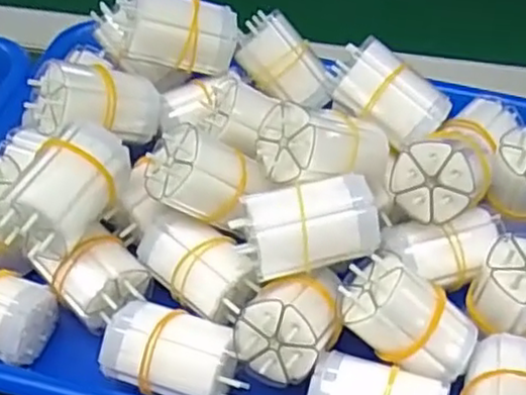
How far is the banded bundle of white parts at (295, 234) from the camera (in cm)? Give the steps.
Endpoints: (229, 227), (373, 195)
Real span ≈ 6.7 cm
Span in the image = √((373 - 229)² + (227 - 195)²) = 148 px
Focal length ≈ 700 px
Distance from the camera = focal length × real span / span in the image = 700 × 6.7 / 148 = 31.7 cm
